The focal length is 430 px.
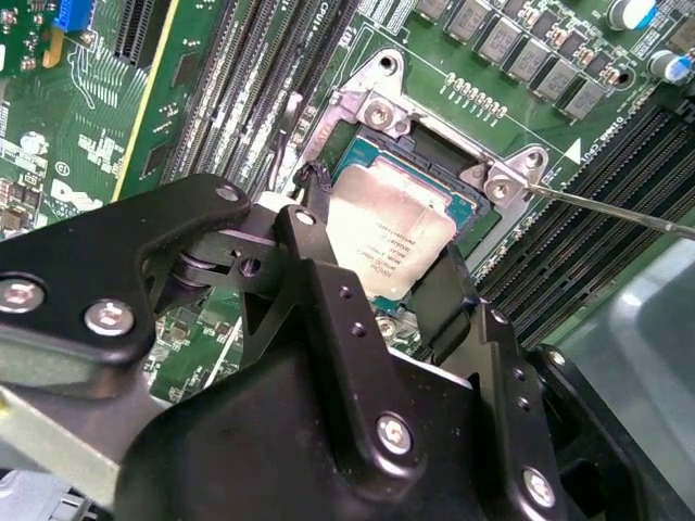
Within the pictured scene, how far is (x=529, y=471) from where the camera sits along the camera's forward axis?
0.073 metres

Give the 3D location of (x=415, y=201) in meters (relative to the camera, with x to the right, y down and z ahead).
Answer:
(0.022, -0.018, 0.139)

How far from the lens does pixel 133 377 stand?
6.5cm

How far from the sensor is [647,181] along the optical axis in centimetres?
14.1

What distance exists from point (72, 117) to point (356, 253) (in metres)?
0.107

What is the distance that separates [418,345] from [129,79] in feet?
0.478

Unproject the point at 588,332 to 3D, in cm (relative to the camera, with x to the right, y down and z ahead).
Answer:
(9.6, 3.0, 16.9)

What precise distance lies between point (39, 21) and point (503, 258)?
160 mm

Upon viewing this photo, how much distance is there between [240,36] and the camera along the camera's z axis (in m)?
0.125

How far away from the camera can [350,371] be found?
0.232ft

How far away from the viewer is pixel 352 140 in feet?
0.458

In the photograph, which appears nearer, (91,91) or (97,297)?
(97,297)

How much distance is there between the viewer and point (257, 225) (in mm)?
114

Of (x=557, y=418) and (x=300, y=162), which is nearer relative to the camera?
(x=557, y=418)

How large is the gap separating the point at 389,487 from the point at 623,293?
144 millimetres

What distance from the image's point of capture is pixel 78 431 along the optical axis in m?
0.058

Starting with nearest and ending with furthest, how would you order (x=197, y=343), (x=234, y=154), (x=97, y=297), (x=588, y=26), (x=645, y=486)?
(x=97, y=297)
(x=645, y=486)
(x=588, y=26)
(x=234, y=154)
(x=197, y=343)

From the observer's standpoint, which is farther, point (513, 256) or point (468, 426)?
point (513, 256)

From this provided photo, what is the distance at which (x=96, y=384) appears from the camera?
2.40 inches

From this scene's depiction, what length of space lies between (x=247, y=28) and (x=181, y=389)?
168 mm

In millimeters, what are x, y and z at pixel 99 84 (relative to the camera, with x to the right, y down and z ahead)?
(-80, -56, 137)

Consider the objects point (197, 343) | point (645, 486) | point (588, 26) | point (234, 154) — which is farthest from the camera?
point (197, 343)
